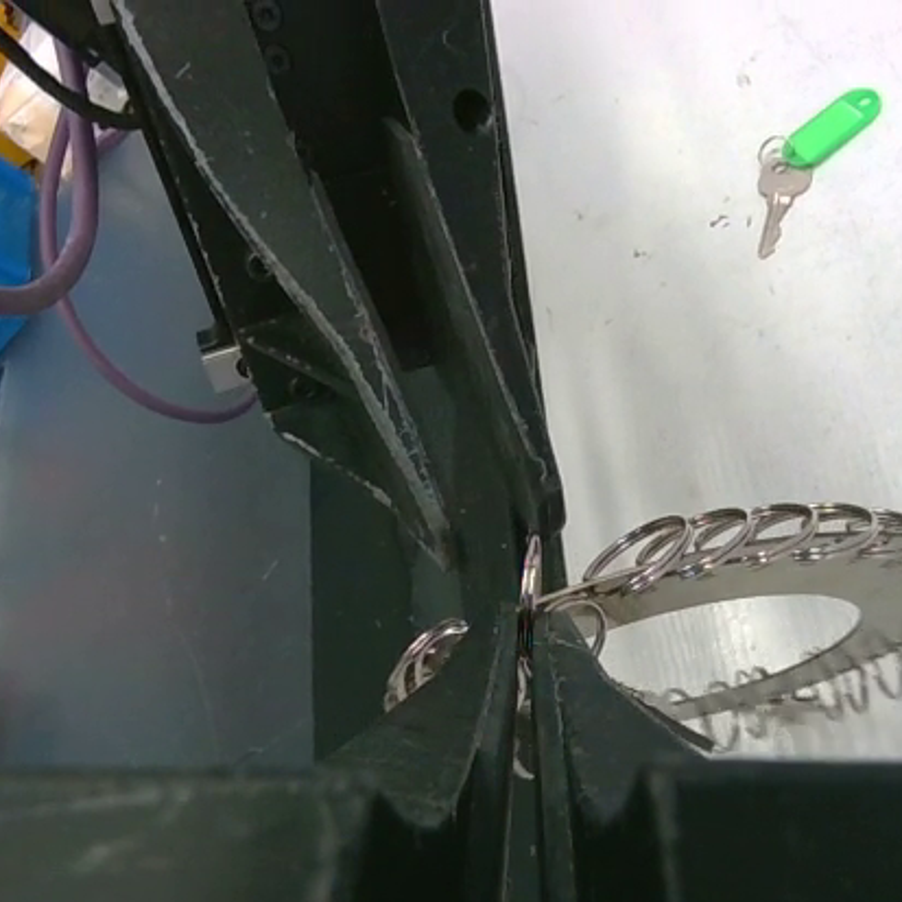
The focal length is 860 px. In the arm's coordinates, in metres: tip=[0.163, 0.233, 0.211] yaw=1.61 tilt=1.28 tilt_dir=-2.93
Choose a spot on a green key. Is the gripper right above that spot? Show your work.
Green key: pixel (855, 110)
Spot straight below the gripper: (817, 749)
Error right in the image ≈ 0.052 m
Error up in the image ≈ 0.282 m
Image right, in the arm's axes = (cos(yaw), sin(yaw)) = (cos(1.61), sin(1.61)) = (-0.039, 0.999)
Image up, in the arm's axes = (-sin(yaw), cos(yaw)) = (-0.999, -0.039)
Move = error right × image right + error up × image up = 0.052 × (-0.039, 0.999) + 0.282 × (-0.999, -0.039) = (-0.284, 0.041) m
New position = tip + move = (0.163, 0.233) + (-0.284, 0.041) = (-0.121, 0.274) m
Length of the move = √((-0.284)² + 0.041²) = 0.287 m
Lined up (within 0.02 m)? 0.287 ≥ 0.02, so no
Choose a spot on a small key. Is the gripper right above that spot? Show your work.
Small key: pixel (780, 184)
Spot straight below the gripper: (817, 749)
Error right in the image ≈ 0.014 m (measured in the arm's xy plane; from this camera angle, the point appears left of the landing spot)
Error up in the image ≈ 0.259 m
Image right, in the arm's axes = (cos(yaw), sin(yaw)) = (cos(1.61), sin(1.61)) = (-0.039, 0.999)
Image up, in the arm's axes = (-sin(yaw), cos(yaw)) = (-0.999, -0.039)
Move = error right × image right + error up × image up = 0.014 × (-0.039, 0.999) + 0.259 × (-0.999, -0.039) = (-0.259, 0.004) m
New position = tip + move = (0.163, 0.233) + (-0.259, 0.004) = (-0.096, 0.237) m
Length of the move = √((-0.259)² + 0.004²) = 0.259 m
Lined up (within 0.02 m)? 0.259 ≥ 0.02, so no
